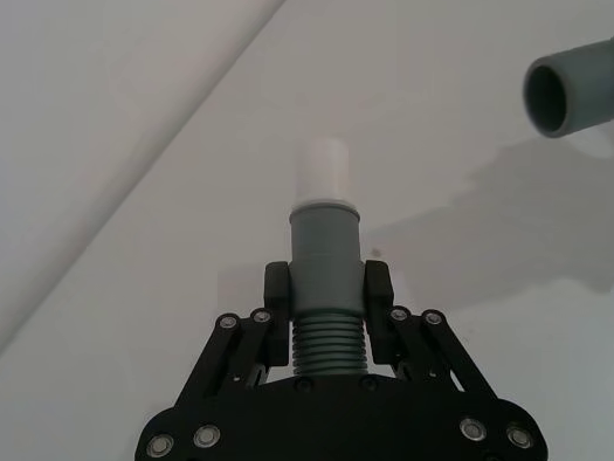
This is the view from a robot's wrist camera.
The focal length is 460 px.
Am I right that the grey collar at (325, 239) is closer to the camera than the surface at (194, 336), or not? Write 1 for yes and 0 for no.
1
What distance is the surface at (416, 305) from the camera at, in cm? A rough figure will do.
24 centimeters.
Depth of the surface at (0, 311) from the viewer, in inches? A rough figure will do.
10 inches.
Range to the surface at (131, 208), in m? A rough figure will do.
0.29 meters.
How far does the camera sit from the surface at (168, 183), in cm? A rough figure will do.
29 centimeters.
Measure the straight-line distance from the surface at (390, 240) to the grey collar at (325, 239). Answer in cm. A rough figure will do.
12 centimeters.
